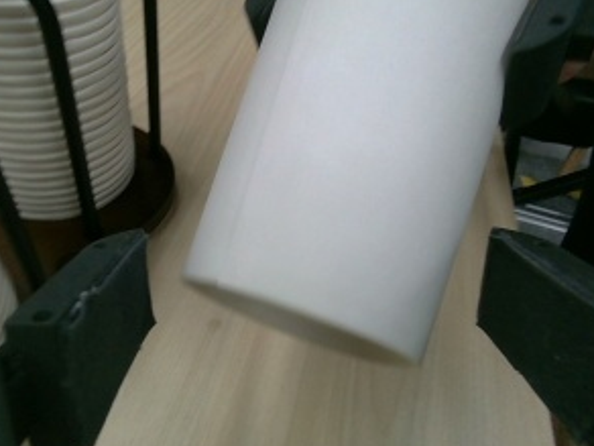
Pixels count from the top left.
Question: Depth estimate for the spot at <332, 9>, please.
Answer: around 8.6 centimeters

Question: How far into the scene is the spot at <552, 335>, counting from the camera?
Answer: around 7.7 centimeters

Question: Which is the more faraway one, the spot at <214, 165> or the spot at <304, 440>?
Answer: the spot at <214, 165>

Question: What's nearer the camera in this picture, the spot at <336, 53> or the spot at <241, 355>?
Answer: the spot at <336, 53>

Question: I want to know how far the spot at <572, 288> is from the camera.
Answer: around 7.3 centimeters

